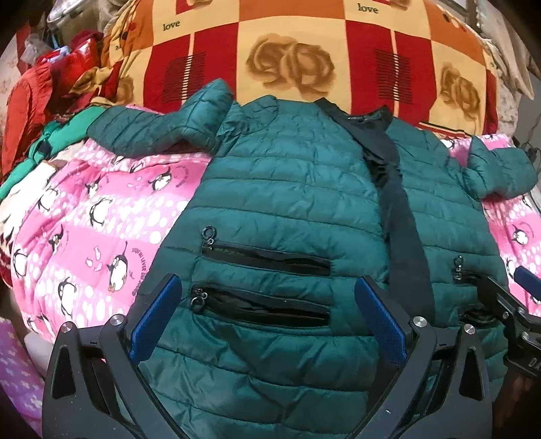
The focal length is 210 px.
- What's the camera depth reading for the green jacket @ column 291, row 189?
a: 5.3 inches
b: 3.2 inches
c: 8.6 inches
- c
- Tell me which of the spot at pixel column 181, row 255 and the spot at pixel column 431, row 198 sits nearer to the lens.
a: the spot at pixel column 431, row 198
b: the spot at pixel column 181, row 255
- b
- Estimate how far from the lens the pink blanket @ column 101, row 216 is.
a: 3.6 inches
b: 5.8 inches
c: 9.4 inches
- c
